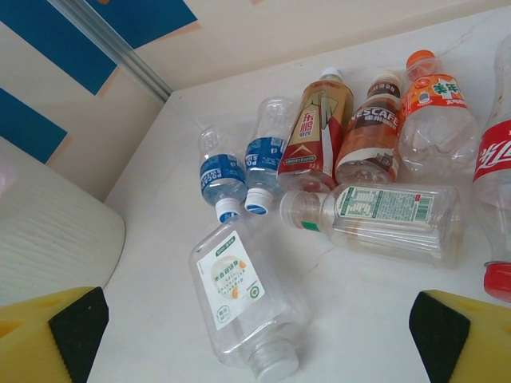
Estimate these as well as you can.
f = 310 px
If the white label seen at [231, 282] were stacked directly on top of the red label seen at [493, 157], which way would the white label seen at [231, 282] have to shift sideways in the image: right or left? Right.
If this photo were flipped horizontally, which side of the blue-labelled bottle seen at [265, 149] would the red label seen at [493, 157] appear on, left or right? Left.
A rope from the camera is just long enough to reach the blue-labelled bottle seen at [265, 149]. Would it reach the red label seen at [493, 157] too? Yes.
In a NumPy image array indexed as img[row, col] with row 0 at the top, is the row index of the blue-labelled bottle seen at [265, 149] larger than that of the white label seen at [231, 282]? No.
